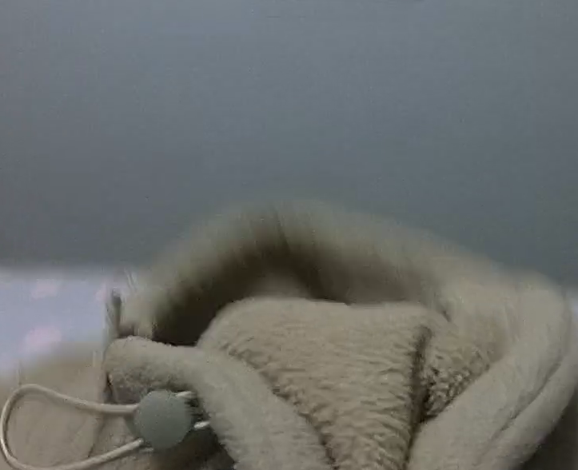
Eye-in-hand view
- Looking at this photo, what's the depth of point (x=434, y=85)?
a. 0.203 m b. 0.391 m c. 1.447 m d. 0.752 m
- c.
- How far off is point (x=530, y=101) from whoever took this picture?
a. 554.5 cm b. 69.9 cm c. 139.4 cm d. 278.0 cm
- c.
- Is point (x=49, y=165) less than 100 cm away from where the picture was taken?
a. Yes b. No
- b.
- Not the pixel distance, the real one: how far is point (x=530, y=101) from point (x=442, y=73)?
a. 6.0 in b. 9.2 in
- b.
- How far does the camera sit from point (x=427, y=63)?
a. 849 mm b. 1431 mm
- b.
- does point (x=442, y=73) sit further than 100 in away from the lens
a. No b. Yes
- a.
